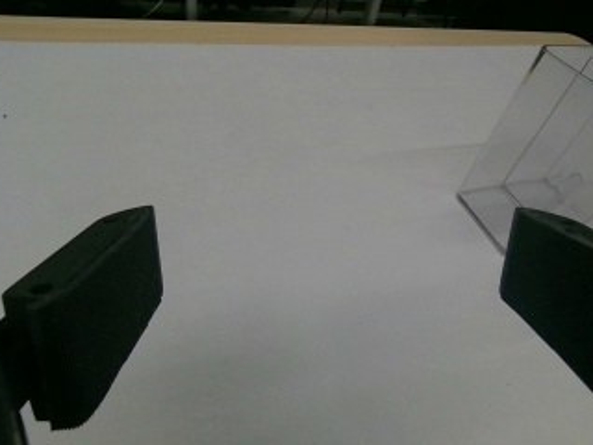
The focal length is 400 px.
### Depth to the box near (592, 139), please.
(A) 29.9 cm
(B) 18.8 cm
B

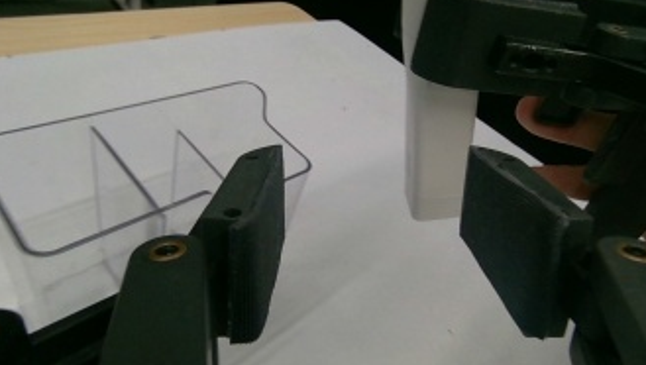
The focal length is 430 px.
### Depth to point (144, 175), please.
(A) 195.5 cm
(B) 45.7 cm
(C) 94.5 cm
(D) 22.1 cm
D

